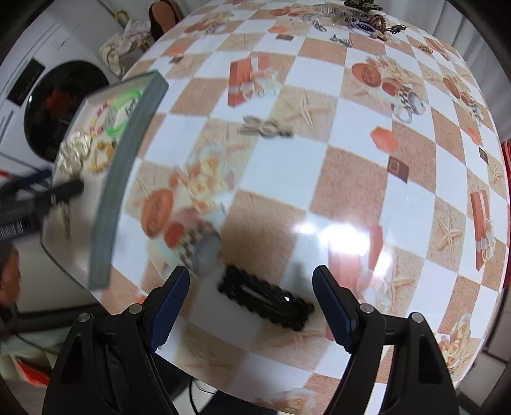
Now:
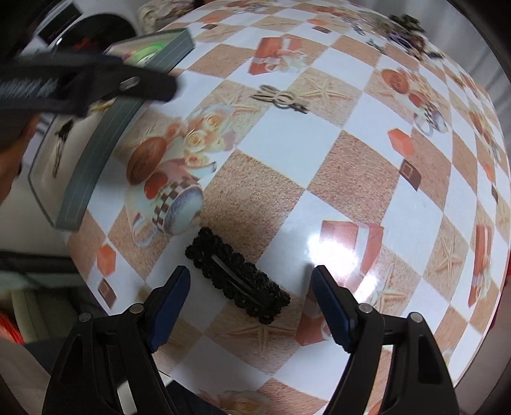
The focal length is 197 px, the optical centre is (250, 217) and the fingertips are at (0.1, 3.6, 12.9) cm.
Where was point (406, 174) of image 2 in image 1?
[394, 170]
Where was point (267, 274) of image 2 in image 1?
[291, 291]
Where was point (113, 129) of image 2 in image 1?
[116, 187]
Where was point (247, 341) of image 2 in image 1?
[286, 348]
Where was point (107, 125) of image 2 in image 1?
[109, 185]
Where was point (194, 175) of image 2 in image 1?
[206, 220]
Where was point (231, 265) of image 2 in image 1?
[259, 290]
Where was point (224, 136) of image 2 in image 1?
[223, 177]
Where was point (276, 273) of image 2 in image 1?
[299, 289]
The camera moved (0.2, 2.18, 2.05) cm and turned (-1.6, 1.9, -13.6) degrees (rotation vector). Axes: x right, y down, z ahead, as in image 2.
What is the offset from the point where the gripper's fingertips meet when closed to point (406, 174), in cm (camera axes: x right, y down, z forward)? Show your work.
Match in image 1: (394, 170)
Lens distortion: too large to triangulate
Estimated depth ~ 12.9 cm
Right of the camera ~ 13.6 cm
Down from the camera ~ -3.8 cm
From the fingertips = (right, down, depth) - fingertips = (13.6, -3.8, 12.9) - (0.1, 3.6, 12.9) = (13.5, -7.4, 0.0) cm
If I closed now, would that point be between the fingertips? no
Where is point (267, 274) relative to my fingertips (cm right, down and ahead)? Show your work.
Match in image 1: (291, 291)
Lens distortion: too large to triangulate
Estimated depth ~ 13.2 cm
Right of the camera = (x - centre x) * depth / focal length = (267 - 250) * 13.2 / 197 = 1.1 cm
Down from the camera = (y - centre y) * depth / focal length = (274 - 217) * 13.2 / 197 = 3.8 cm
From the fingertips = (right, down, depth) - fingertips = (1.1, 3.8, 13.2) - (0.1, 3.6, 12.9) = (1.0, 0.2, 0.3) cm
If I closed now, would that point be between the fingertips? yes
